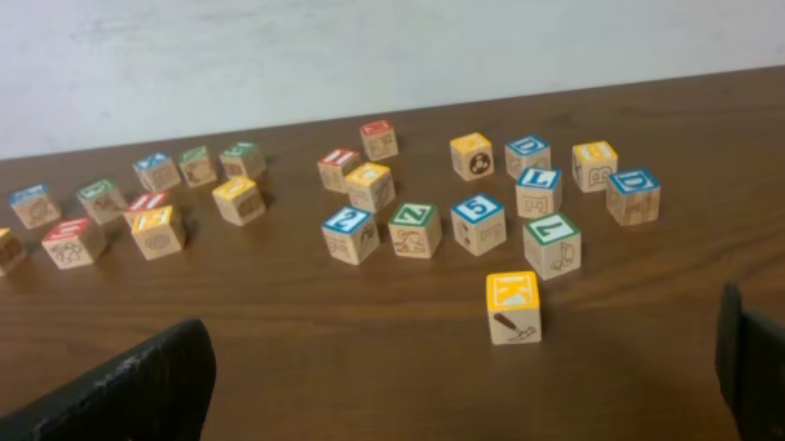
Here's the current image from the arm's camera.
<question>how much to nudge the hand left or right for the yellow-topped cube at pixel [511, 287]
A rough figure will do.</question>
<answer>right 32 mm</answer>
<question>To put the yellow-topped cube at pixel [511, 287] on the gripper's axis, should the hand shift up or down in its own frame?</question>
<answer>down</answer>
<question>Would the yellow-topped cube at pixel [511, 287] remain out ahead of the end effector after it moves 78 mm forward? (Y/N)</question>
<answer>Y</answer>
